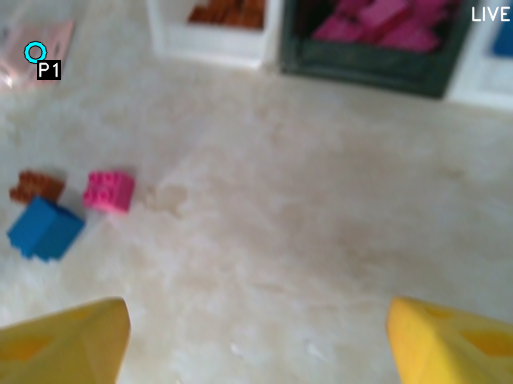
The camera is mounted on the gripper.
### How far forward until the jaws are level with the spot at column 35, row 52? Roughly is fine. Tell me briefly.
Close to 0.34m.

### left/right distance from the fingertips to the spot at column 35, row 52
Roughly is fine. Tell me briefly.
Just about 0.26m left.

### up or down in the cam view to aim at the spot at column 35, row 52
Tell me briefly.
Needs to go up.

